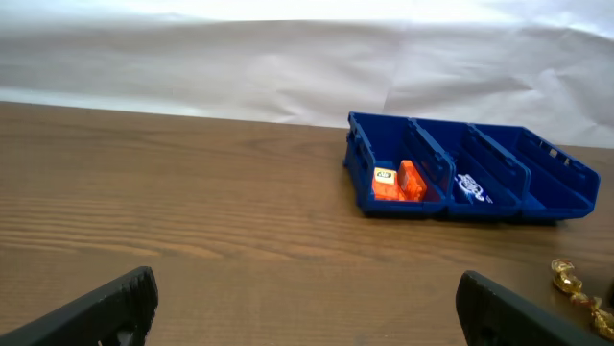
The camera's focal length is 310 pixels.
The blue tray at (538, 183) or the orange box at (413, 185), which one's closer? Tell me briefly.
Answer:
Looks like the orange box.
Width across the orange box at (413, 185), please. Answer in a sentence.
Answer:
I'd say 0.029 m.
How long is the orange box at (413, 185)? Tell me briefly.
Answer:
Around 0.052 m long.
